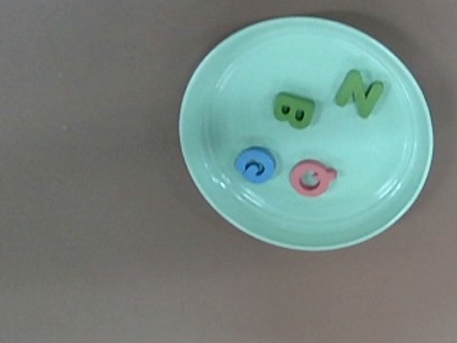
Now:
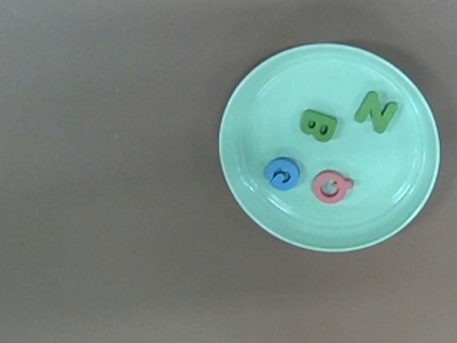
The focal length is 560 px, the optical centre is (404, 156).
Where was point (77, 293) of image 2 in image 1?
[38, 297]
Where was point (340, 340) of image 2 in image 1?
[330, 340]
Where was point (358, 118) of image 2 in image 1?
[339, 101]
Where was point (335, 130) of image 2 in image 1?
[312, 115]
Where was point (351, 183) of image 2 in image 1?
[333, 174]
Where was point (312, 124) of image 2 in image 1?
[286, 109]
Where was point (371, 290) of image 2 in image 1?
[361, 287]
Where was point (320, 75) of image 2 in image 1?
[293, 53]
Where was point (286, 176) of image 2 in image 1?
[259, 168]
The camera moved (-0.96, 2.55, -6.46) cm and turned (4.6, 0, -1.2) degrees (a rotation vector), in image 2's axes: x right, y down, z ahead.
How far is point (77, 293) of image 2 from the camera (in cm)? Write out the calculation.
Match in image 1: (38, 297)
Lens distortion: small
Corrected for the turn = (38, 297) rotated by (-4.6, 0, 1.2) degrees = (26, 338)
Disparity in x = 26 - 77 = -51 px
Pixels from centre = 26 - 404 = -378 px
Depth = (focal length × move right - pixels from centre × move ahead) / disparity = (560 × (-0.96) - (-378) × (-6.46)) / (-51) = (-537.6 - 2441.88) / (-51) = -2979.48 / (-51) = 58.4 cm
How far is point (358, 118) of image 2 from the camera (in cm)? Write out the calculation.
Match in image 1: (339, 101)
Lens distortion: small
Corrected for the turn = (339, 101) rotated by (-4.6, 0, 1.2) degrees = (340, 145)
Disparity in y = 145 - 118 = 27 px
Pixels from centre = 145 - 156 = -11 px
Depth = (focal length × move down - pixels from centre × move ahead) / disparity = (560 × 2.55 - (-11) × (-6.46)) / 27 = (1428 - 71.06) / 27 = 1356.94 / 27 = 50.3 cm
